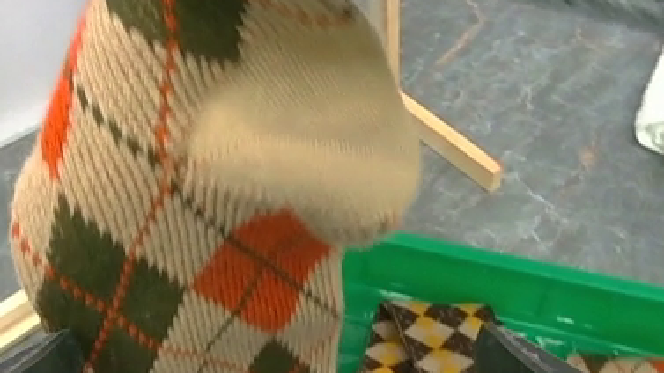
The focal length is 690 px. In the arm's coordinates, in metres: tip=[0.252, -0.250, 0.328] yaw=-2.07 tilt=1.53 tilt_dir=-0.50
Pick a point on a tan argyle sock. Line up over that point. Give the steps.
Tan argyle sock: at (226, 143)
Where the gripper would land: (283, 371)
Gap right in the image ~ -0.002 m
Gap up in the image ~ 0.010 m
Image right, in the arm's axes = (cos(yaw), sin(yaw)) = (cos(-2.07), sin(-2.07)) = (-0.479, -0.878)
Image up, in the arm's axes = (-sin(yaw), cos(yaw)) = (0.878, -0.479)
Move = gap right * image right + gap up * image up = -0.002 * (-0.479, -0.878) + 0.010 * (0.878, -0.479) = (0.010, -0.003) m
New position = tip + move = (0.252, -0.250) + (0.010, -0.003) = (0.262, -0.253) m
Distance to move = sqrt(0.010**2 + (-0.003)**2) = 0.010 m
Lined up before the move (within 0.02 m)? 0.010 < 0.02, so yes
